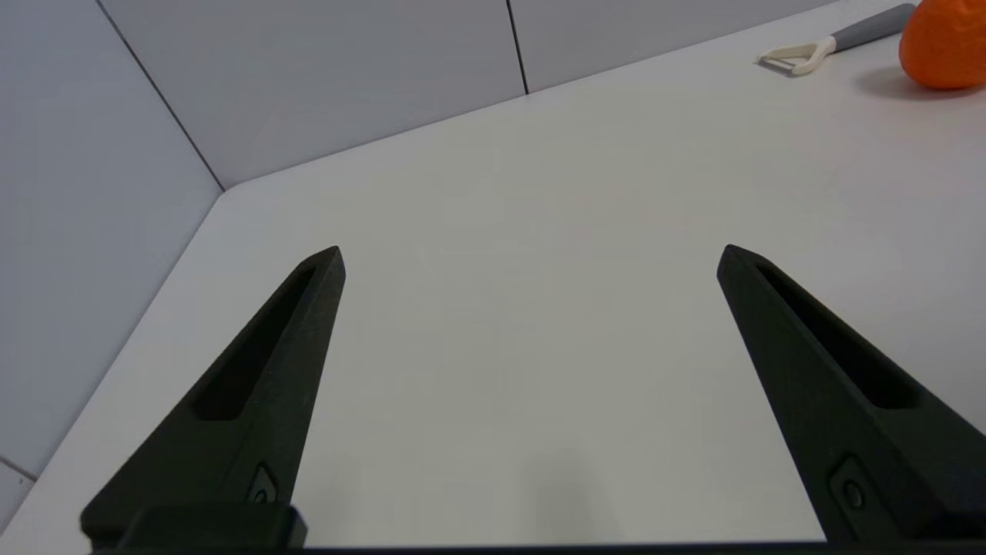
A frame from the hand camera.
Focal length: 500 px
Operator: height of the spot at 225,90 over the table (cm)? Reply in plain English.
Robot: Its height is 10.7 centimetres.
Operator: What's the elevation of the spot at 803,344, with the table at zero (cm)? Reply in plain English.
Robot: Its height is 13.9 centimetres.
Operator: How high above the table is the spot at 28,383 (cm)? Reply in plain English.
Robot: It's 3.9 centimetres up.
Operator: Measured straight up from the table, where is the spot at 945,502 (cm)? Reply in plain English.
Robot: It's 14.3 centimetres up.
